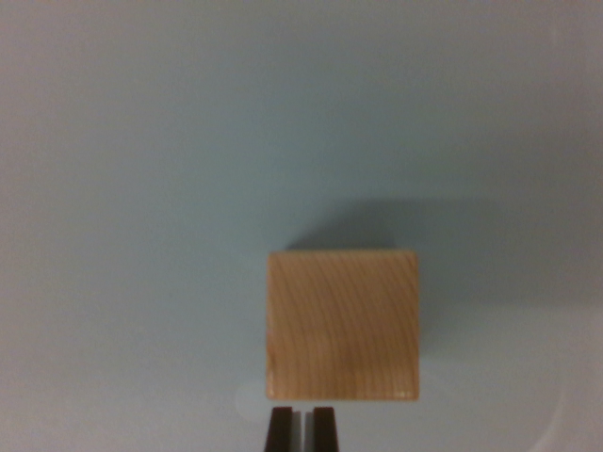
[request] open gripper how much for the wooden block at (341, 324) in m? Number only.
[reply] 0.043
